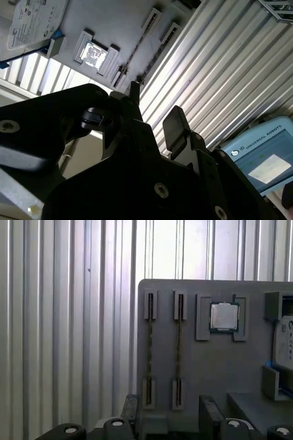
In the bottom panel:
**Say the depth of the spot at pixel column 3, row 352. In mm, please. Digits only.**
355

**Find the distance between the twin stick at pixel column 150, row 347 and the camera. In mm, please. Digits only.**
343

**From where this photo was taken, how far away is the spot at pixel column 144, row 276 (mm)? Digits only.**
343

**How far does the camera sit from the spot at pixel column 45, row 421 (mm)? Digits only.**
362

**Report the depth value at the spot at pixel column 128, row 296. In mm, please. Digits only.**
346

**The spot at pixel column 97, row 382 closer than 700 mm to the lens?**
Yes.

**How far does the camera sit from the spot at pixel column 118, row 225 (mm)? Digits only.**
341

